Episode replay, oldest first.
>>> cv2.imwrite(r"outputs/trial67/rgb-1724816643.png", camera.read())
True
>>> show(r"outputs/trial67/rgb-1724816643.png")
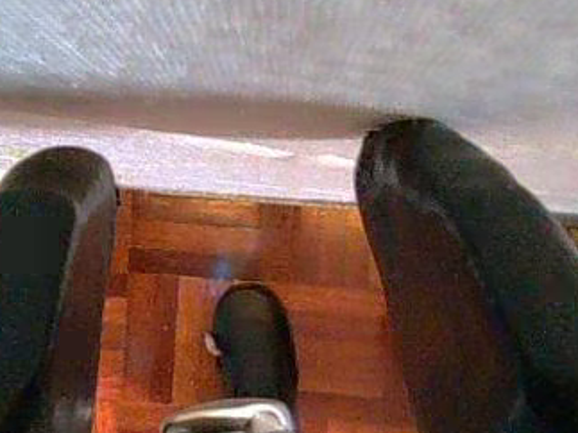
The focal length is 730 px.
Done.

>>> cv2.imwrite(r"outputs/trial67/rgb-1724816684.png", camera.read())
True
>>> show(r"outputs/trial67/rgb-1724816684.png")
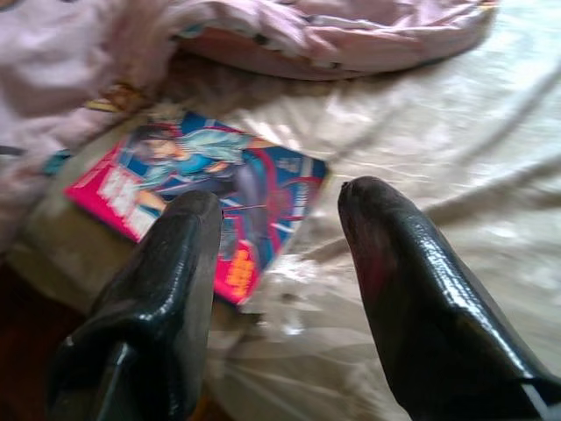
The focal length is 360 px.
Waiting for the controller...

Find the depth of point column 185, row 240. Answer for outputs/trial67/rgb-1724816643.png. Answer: about 66.6 cm
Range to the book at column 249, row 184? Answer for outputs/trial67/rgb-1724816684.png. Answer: about 30.8 cm
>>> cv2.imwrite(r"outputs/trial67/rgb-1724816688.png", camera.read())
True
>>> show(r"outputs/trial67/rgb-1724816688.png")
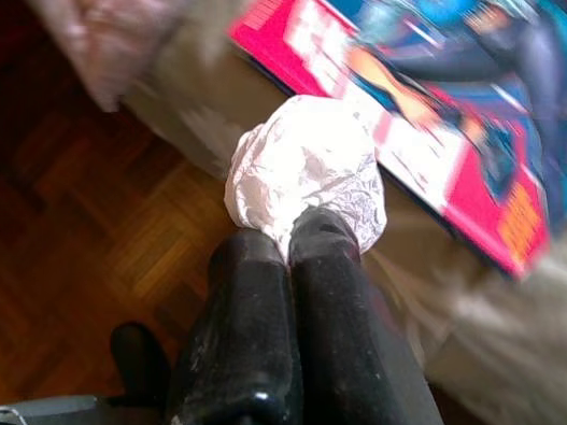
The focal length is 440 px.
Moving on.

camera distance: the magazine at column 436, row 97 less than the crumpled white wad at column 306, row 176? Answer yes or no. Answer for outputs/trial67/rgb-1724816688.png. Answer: no
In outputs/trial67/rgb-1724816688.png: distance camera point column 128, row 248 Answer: about 69.3 cm
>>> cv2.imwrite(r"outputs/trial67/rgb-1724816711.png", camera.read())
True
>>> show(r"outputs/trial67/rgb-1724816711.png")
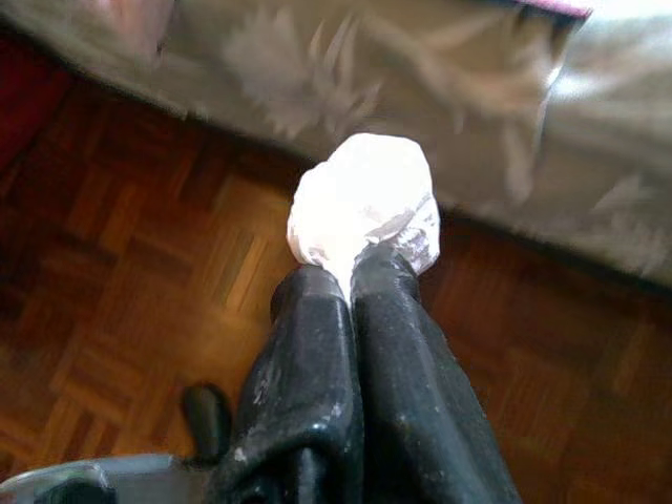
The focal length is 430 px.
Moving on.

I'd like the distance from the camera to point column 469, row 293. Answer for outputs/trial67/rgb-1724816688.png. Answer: about 24.1 cm
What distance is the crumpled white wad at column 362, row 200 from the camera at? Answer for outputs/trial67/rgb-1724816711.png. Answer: about 10.1 cm
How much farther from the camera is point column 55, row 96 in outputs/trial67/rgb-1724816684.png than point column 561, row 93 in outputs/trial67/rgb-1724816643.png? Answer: 28.8 cm
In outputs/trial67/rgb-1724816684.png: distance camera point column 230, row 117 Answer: about 37.9 cm
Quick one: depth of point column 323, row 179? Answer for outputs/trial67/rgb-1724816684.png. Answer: about 30.2 cm
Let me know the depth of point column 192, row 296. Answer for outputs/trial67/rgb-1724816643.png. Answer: about 66.5 cm
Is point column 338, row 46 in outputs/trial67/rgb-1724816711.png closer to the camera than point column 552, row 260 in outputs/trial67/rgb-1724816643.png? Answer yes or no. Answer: no
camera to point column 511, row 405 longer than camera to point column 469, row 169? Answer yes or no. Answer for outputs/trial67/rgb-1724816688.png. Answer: yes
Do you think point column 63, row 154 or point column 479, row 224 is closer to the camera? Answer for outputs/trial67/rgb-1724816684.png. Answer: point column 479, row 224
